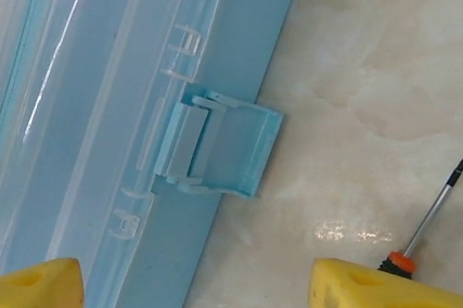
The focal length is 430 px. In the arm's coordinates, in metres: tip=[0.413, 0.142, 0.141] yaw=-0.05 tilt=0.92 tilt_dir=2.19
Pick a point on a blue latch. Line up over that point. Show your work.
Blue latch: pixel (220, 138)
Going straight down, the gripper lands at: (373, 245)
Offset right in the picture ≈ -0.052 m
Offset up in the picture ≈ 0.049 m
Picture right, in the arm's axes = (cos(yaw), sin(yaw)) = (cos(-0.05), sin(-0.05)) = (0.999, -0.050)
Picture up, in the arm's axes = (-sin(yaw), cos(yaw)) = (0.050, 0.999)
Move = offset right × picture right + offset up × picture up = -0.052 × (0.999, -0.050) + 0.049 × (0.050, 0.999) = (-0.049, 0.052) m
Target = tip + move = (0.413, 0.142) + (-0.049, 0.052) = (0.364, 0.194) m
Length of the move = √((-0.049)² + 0.052²) = 0.071 m
Lined up already (within 0.02 m)? 0.071 ≥ 0.02, so no
